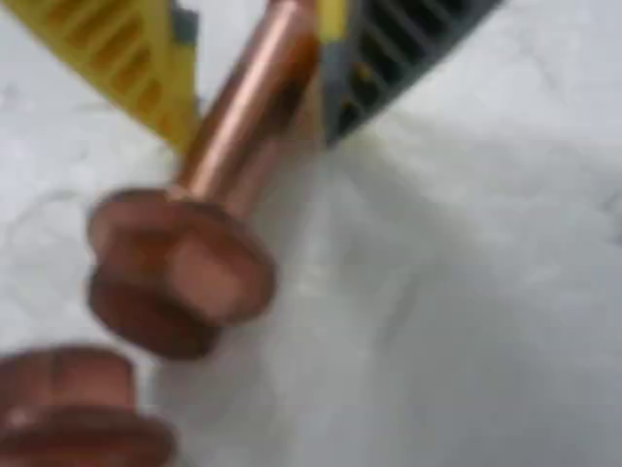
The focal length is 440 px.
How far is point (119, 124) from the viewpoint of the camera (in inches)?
4.88

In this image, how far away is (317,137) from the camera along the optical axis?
12.0cm

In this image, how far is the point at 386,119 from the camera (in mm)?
120

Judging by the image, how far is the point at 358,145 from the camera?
0.12m

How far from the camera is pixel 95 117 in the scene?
124 mm

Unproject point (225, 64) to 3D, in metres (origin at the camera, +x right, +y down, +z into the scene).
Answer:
(-0.023, -0.045, 0.118)

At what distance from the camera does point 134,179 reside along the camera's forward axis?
128 mm

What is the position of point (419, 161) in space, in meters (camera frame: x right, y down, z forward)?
(0.030, -0.020, 0.123)

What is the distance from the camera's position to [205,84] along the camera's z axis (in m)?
0.12

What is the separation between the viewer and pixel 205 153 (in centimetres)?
9.5

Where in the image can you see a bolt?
(194, 244)
